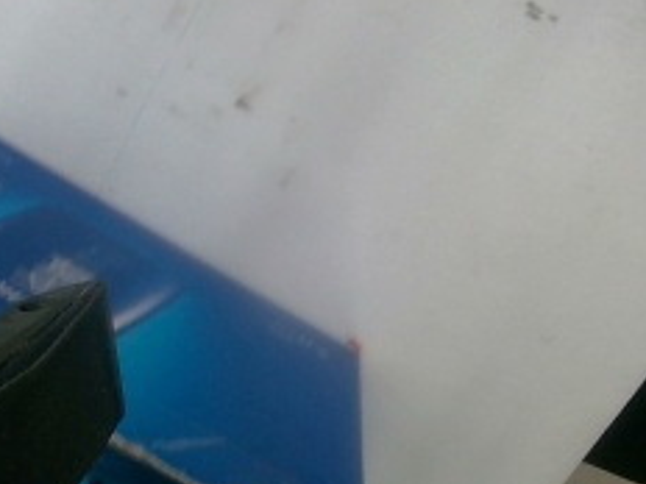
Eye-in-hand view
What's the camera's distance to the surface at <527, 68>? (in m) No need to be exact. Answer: 0.29 m
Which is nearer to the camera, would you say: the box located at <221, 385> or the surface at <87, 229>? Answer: The box located at <221, 385>
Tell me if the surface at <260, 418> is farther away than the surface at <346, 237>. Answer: No
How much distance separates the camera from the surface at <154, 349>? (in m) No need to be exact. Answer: 0.20 m
